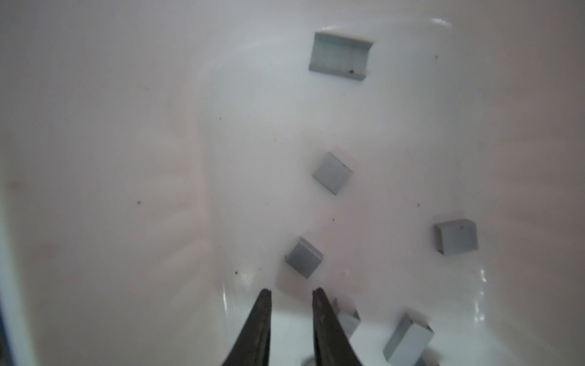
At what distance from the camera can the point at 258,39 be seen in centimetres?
9.1

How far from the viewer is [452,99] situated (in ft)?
0.29

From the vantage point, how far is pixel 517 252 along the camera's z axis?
8.7cm

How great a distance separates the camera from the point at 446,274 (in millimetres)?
100

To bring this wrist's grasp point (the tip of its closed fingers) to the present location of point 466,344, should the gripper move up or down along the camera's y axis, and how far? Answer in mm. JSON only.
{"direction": "down", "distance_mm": 25}

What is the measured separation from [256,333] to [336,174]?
0.212 ft

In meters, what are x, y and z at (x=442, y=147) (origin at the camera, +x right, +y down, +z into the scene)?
(0.069, -0.015, 0.093)

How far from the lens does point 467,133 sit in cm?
9.1

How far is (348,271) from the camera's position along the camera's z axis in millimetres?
103

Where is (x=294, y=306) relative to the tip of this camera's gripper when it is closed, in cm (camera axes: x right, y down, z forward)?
(0.3, 1.0, 1.3)

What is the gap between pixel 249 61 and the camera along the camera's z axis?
94mm

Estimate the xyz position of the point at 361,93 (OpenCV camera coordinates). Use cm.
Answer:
(3.2, -3.8, 9.3)

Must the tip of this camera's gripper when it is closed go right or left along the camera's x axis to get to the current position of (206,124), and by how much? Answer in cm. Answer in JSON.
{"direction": "left", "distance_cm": 3.9}

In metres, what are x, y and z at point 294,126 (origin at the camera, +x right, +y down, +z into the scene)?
(0.002, -0.025, 0.096)

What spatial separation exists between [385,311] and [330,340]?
0.06 metres

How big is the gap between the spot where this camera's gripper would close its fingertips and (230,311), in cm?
3.7

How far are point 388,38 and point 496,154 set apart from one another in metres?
0.07

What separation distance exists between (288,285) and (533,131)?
0.389 feet

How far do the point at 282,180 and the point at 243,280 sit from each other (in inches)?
2.10

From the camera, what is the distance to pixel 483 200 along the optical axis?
9.3 cm

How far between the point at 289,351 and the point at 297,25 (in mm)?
150

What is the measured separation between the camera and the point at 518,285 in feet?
0.29
